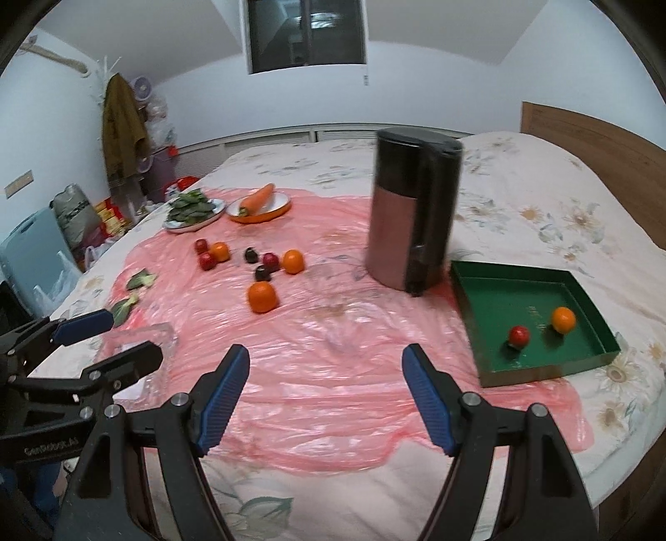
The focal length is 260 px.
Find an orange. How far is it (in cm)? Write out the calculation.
Position in the image: (262, 297)
Endpoints: (256, 282), (266, 311)
Apparent size = sqrt((266 - 256)^2 + (311 - 282)^2) = 31 px
Real size: about 4.4 cm
Distance = focal length * real size / apparent size = 260 * 4.4 / 31 = 36.9 cm
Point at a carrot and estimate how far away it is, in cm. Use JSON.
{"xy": [250, 205], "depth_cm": 58.8}
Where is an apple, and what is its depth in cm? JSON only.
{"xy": [519, 335], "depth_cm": 25.3}
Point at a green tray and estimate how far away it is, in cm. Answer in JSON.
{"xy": [498, 297], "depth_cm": 35.1}
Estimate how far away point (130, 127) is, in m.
1.164
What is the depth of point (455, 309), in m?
0.340
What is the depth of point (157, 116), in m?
1.546
